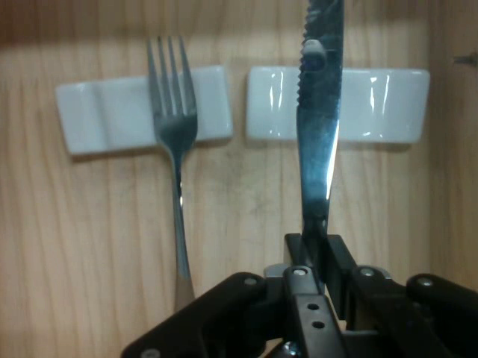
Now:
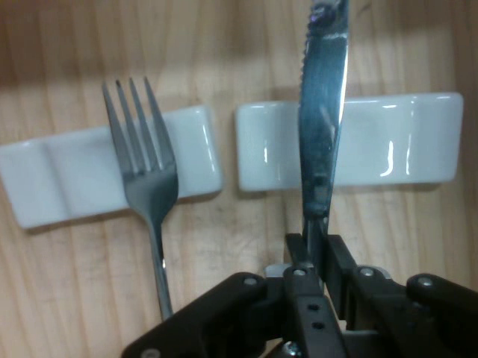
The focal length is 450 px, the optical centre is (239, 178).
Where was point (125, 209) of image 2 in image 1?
[154, 147]
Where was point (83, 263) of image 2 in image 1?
[115, 190]
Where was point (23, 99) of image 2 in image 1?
[79, 52]
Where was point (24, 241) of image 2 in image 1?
[69, 166]
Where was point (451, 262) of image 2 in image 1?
[414, 214]
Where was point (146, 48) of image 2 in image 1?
[180, 18]
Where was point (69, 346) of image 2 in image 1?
[97, 257]
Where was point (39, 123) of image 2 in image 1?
[89, 72]
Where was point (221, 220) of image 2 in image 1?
[229, 164]
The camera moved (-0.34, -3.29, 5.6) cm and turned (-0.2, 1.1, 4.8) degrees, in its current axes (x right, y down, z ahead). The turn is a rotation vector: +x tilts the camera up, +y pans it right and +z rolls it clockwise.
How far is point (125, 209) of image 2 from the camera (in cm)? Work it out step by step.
Match in image 1: (154, 147)
Lens distortion: small
With the camera's turn undone = (154, 147) rotated by (0.2, -1.1, -4.8) degrees = (143, 153)
Parallax in y = 153 - 209 = -56 px
Pixels from centre = 153 - 178 = -25 px
Depth = (focal length * move down - pixels from centre * move ahead) / parallax = (450 * (-3.29) - (-25) * 5.6) / (-56) = (-1480.5 - (-140)) / (-56) = -1340.5 / (-56) = 23.9 cm
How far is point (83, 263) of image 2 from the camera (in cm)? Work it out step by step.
Match in image 1: (115, 190)
Lens distortion: small
With the camera's turn undone = (115, 190) rotated by (0.2, -1.1, -4.8) degrees = (107, 199)
Parallax in y = 199 - 263 = -64 px
Pixels from centre = 199 - 178 = 21 px
Depth = (focal length * move down - pixels from centre * move ahead) / parallax = (450 * (-3.29) - 21 * 5.6) / (-64) = (-1480.5 - 117.6) / (-64) = -1598.1 / (-64) = 25.0 cm
